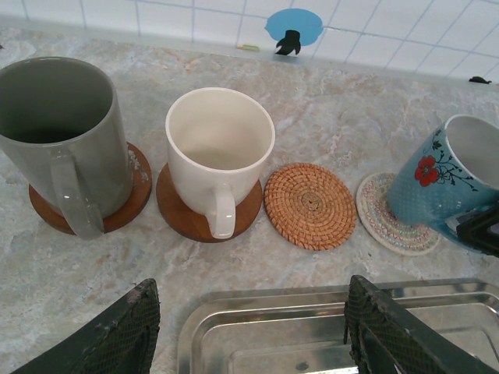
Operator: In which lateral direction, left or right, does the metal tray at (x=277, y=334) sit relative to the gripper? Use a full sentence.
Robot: Relative to the gripper, the metal tray at (x=277, y=334) is on the right.
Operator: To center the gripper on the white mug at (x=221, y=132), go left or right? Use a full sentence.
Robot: The white mug at (x=221, y=132) lies to the gripper's left.
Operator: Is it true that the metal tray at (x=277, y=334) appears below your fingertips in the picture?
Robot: Yes.
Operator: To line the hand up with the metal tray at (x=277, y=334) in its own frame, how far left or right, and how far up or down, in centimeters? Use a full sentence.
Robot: To center the metal tray at (x=277, y=334) on the tool axis, the gripper moves 2.4 cm right and 16.5 cm down.
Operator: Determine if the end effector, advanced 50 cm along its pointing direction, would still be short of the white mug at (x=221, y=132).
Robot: No
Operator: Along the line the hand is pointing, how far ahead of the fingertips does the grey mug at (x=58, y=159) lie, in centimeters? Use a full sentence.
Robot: Counting only the direction the gripper points, the grey mug at (x=58, y=159) is ahead of the jaw tips by 10.3 cm.
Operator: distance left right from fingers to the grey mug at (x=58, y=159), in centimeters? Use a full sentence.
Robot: The left-right offset of the grey mug at (x=58, y=159) with respect to the end effector is 11.9 cm left.
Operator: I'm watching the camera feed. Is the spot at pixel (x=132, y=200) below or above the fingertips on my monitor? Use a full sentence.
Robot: In the photo, the spot at pixel (x=132, y=200) is above the fingertips.
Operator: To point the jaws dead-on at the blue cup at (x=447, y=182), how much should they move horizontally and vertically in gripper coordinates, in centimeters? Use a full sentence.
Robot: To line the gripper up with the blue cup at (x=447, y=182) in its own frame, it should move 16.9 cm right and 4.2 cm down.
